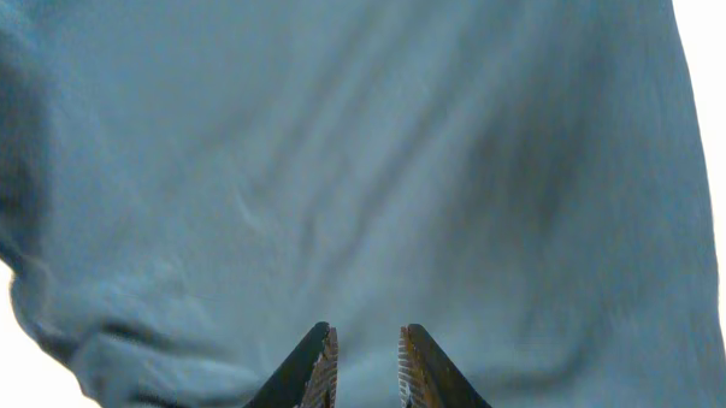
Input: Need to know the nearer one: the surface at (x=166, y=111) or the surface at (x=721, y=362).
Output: the surface at (x=721, y=362)
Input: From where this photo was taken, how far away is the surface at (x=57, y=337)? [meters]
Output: 0.438 metres
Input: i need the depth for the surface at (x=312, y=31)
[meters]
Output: 0.231 metres
